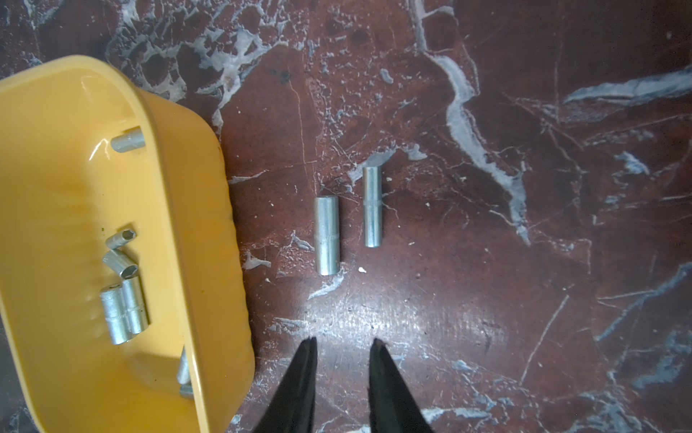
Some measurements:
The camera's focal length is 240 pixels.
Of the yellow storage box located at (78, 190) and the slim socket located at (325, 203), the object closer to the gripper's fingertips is the slim socket.
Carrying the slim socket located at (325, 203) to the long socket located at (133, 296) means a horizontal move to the left in the frame.
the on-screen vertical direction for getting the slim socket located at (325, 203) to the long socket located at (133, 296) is down
